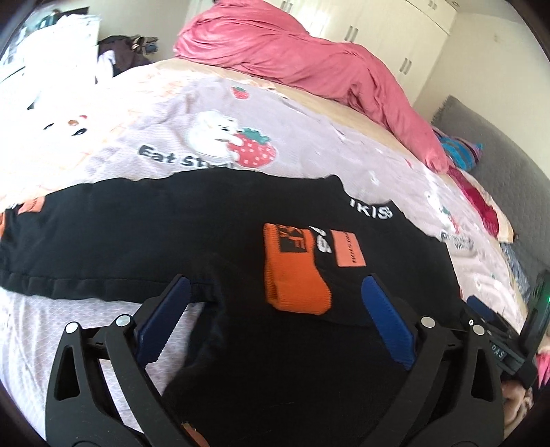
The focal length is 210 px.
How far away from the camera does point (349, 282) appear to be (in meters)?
0.202

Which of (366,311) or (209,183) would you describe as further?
(209,183)

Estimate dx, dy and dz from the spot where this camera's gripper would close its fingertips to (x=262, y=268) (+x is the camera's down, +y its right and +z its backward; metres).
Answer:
(0.006, -0.010, -0.046)

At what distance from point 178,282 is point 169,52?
3.237 metres

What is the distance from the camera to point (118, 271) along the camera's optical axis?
0.410 ft

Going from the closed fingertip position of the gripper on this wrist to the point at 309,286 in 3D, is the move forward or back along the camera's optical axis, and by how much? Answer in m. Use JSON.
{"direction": "forward", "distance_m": 0.042}

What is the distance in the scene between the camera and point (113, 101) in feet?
1.059

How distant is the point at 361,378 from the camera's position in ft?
0.414

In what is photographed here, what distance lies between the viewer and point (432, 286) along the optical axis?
0.239m

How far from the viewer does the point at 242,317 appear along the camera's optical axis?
13.9 cm

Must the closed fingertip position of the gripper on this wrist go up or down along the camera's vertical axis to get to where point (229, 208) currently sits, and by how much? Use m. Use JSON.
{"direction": "up", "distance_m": 0.045}

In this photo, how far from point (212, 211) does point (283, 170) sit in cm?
15.4

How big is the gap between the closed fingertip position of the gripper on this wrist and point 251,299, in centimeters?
3.7

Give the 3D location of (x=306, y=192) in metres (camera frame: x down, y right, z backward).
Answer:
(-0.035, 0.041, -0.272)

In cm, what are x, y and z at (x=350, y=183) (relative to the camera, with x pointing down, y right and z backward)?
(-6.3, 13.2, -35.3)

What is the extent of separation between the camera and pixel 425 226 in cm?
36.0

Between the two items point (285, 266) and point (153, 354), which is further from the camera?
point (285, 266)

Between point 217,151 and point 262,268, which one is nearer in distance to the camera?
point 262,268

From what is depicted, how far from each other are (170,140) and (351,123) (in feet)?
2.283

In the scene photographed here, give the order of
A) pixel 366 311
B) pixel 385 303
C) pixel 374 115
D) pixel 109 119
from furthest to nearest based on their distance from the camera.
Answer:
pixel 374 115 → pixel 109 119 → pixel 366 311 → pixel 385 303

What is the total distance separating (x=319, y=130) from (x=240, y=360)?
19.30 inches

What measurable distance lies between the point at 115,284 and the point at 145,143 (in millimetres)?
203

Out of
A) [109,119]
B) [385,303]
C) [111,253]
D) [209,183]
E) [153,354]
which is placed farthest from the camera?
[109,119]

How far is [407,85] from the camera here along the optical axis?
6.349ft

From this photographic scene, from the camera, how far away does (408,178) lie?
49.8 centimetres

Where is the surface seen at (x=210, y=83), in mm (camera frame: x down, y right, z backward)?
(-359, -169, -458)

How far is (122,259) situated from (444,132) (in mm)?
2244
